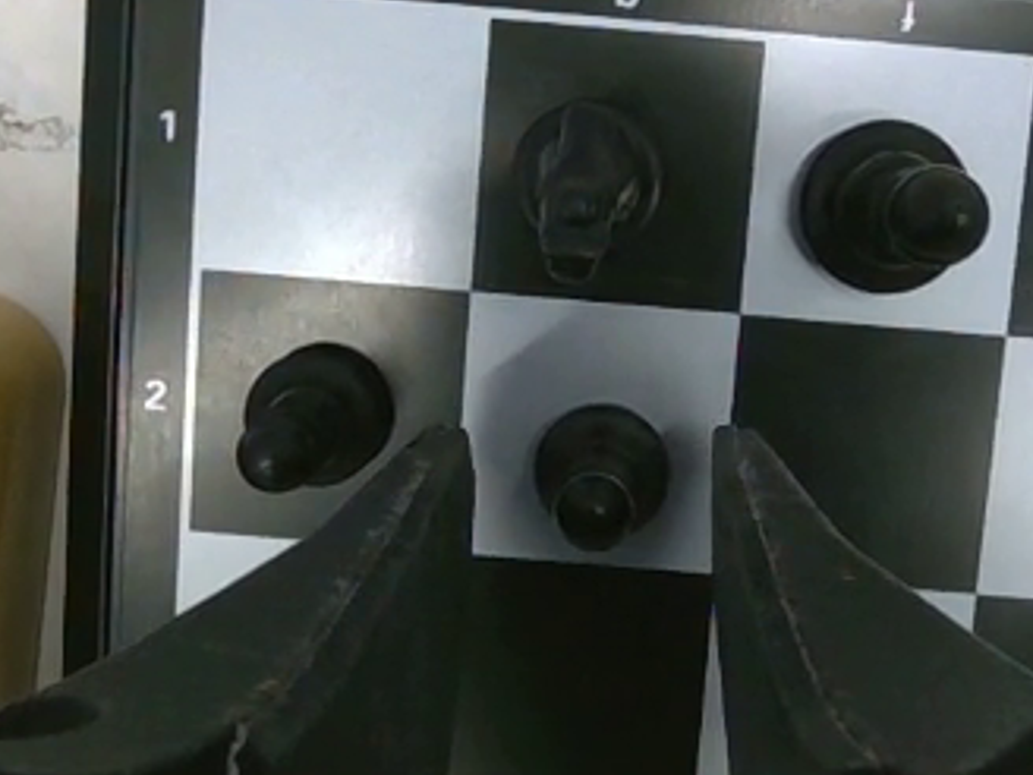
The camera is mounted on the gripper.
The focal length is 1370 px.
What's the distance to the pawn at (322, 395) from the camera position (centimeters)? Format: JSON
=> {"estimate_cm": 15.5}
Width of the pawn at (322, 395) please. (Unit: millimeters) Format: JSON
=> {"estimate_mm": 17}
